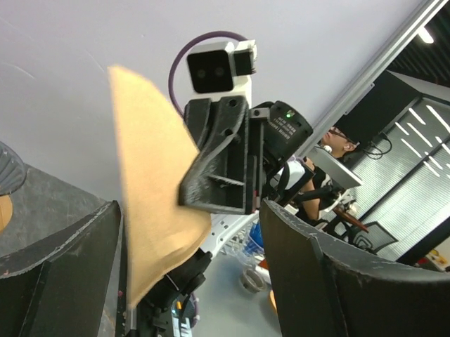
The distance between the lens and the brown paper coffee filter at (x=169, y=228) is 17.1 centimetres.
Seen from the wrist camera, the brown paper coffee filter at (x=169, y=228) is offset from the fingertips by 1.2 centimetres left.
